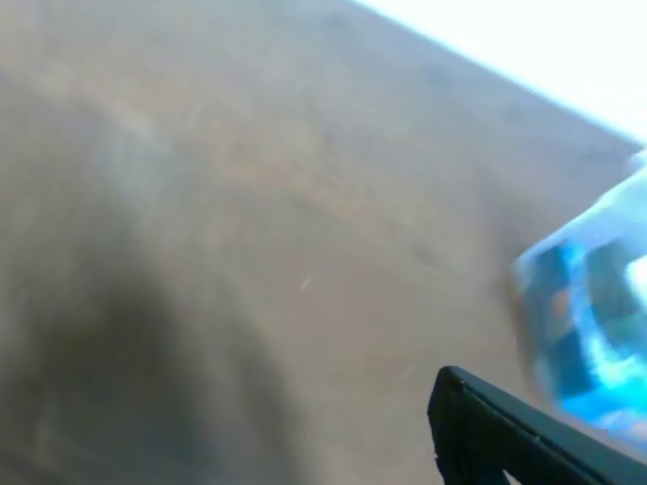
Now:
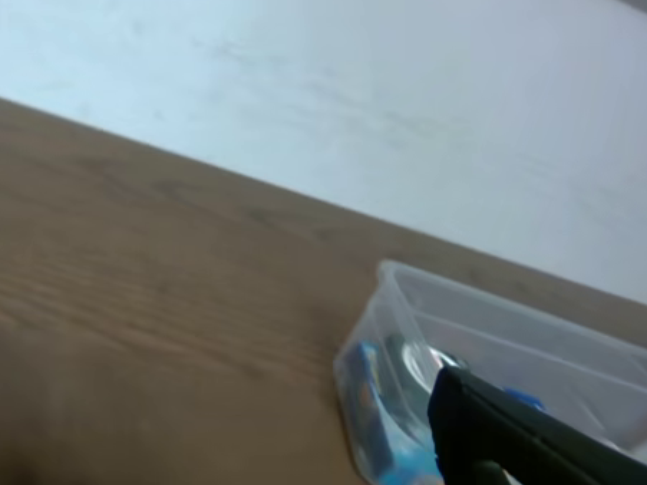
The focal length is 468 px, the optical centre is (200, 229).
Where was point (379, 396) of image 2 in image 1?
[584, 311]
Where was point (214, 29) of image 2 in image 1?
out of view
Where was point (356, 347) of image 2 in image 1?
[554, 250]
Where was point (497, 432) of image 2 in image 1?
on the gripper
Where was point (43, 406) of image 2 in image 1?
[201, 241]
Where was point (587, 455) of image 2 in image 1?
on the gripper
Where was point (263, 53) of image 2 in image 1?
out of view
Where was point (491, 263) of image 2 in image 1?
out of view
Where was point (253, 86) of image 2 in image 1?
out of view
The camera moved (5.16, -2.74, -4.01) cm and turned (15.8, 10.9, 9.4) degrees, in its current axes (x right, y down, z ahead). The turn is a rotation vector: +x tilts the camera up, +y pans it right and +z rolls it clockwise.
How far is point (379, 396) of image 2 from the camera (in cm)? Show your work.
In image 1: (584, 311)
Lens distortion: too large to triangulate
Estimated depth ≈ 31.4 cm
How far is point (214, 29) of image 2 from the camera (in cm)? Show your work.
In image 1: out of view, so can't triangulate
Estimated depth ≈ 53.7 cm
